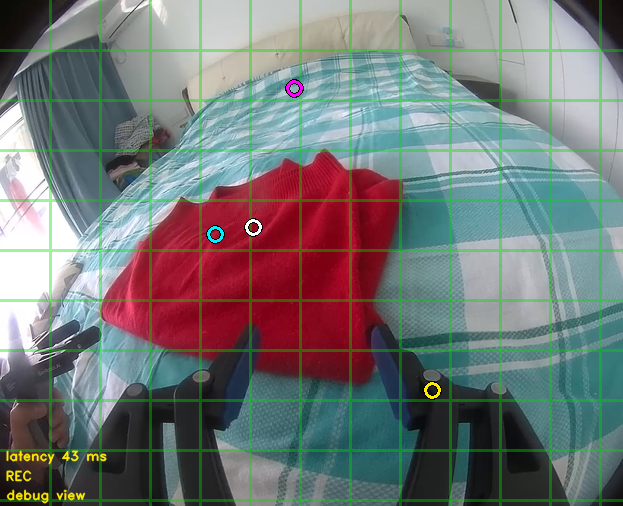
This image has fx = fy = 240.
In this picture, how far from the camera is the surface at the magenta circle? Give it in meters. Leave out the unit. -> 1.010
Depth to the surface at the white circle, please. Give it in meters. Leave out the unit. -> 0.255
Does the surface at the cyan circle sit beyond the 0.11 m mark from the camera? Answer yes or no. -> yes
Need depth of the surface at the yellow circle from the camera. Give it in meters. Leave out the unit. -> 0.065
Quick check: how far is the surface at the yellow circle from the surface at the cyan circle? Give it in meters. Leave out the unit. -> 0.263
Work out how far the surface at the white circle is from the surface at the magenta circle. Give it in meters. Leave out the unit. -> 1.184
